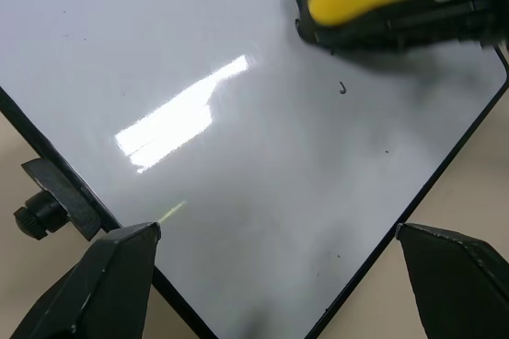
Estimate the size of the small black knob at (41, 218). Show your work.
True size ≈ 1.1 cm
Edge pixels: (27, 201), (53, 232)
Size in pixels = sqrt((53 - 27)^2 + (232 - 201)^2) = 40 px
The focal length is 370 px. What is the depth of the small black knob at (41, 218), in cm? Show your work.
Distance = focal length * true size / size in pixels = 370 * 1.1 / 40 = 10.2 cm
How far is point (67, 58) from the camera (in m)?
0.12
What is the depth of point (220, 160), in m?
0.14
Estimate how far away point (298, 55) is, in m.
0.17
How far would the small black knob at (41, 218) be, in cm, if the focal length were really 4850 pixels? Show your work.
Distance = focal length * true size / size in pixels = 4850 * 1.1 / 40 = 133.4 cm
